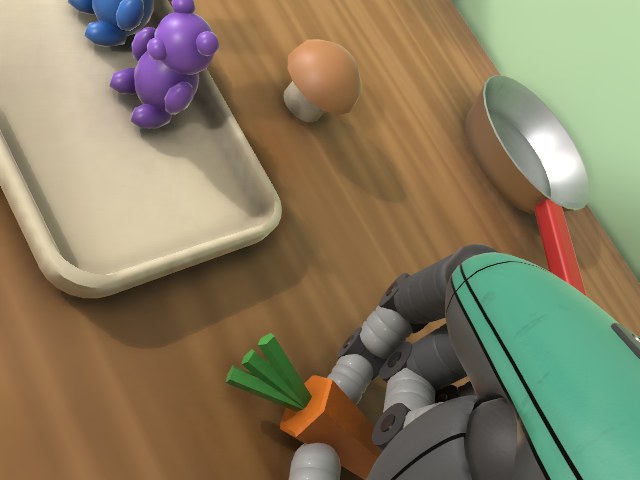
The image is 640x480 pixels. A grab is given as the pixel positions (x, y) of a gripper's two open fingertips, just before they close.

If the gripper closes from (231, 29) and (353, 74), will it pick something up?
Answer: No

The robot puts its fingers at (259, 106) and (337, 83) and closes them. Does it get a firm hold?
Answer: Yes

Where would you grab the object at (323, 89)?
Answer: [[258, 56], [351, 142]]

